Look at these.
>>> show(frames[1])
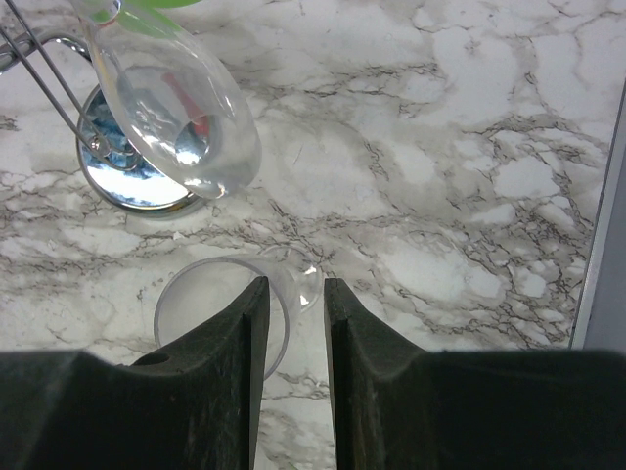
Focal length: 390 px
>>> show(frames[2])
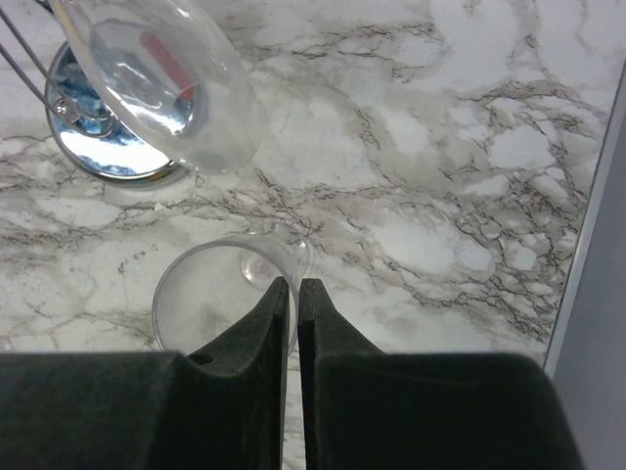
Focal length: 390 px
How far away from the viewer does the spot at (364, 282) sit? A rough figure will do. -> 348mm
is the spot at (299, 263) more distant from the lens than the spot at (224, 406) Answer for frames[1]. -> yep
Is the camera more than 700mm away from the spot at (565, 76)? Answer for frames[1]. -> nope
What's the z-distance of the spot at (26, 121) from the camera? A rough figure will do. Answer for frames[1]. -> 370mm
